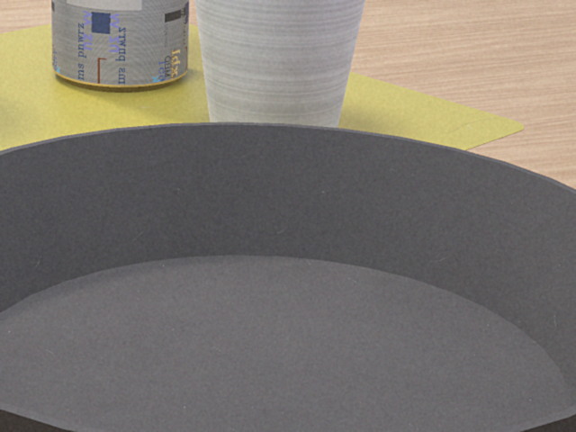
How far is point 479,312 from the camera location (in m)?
0.537

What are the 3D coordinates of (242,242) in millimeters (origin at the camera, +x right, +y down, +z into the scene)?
(-16, 9, 574)

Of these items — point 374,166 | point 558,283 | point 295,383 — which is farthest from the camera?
point 374,166

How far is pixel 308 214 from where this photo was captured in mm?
575

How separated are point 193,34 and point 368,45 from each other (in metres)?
0.094

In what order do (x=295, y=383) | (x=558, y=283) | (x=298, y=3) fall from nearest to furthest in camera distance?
(x=295, y=383), (x=558, y=283), (x=298, y=3)

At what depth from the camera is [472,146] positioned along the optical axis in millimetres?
710

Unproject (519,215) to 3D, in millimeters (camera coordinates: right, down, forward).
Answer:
(78, 0, 543)

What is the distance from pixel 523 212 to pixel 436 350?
0.064 meters

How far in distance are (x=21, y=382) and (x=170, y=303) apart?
2.85 inches

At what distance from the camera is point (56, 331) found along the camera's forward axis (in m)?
0.509

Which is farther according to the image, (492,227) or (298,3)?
(298,3)

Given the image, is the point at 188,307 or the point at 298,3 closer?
the point at 188,307

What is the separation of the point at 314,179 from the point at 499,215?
70 mm

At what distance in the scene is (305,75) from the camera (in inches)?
25.94

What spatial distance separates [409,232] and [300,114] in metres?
0.120

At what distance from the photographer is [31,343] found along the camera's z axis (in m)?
0.500

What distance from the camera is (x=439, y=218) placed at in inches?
22.07

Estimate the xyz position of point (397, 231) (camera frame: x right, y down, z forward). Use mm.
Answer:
(39, 6, 566)

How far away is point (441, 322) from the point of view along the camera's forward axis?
0.528m

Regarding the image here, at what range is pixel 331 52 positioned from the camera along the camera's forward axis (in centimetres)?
66.0

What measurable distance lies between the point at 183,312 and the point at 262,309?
26mm
